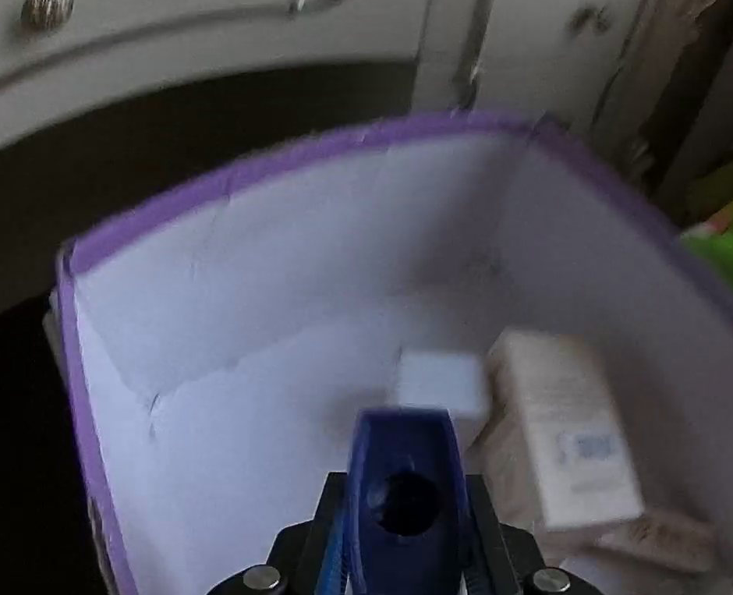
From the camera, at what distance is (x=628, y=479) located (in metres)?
0.176

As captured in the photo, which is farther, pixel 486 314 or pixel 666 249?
pixel 486 314

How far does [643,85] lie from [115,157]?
0.546m

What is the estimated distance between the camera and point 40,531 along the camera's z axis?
1.558ft

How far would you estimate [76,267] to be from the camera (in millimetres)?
168

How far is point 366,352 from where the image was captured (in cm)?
27.2

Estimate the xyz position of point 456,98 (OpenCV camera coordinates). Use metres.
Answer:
(0.066, -0.154, 0.343)

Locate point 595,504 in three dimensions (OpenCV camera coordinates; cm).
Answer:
(9.4, 8.3, 16.8)

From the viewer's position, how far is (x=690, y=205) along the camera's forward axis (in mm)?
475

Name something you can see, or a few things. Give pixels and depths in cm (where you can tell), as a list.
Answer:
- cream carton [574, 431]: 19.0 cm
- small white block [439, 378]

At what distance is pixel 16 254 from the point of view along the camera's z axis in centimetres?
49.1

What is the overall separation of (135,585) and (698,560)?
10.49 inches

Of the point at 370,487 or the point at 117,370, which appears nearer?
the point at 370,487

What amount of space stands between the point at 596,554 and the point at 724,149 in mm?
488

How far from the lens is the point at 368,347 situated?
0.274 m

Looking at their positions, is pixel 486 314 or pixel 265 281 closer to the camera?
pixel 265 281

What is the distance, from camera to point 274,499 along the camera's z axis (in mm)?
216

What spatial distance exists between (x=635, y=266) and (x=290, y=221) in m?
0.173
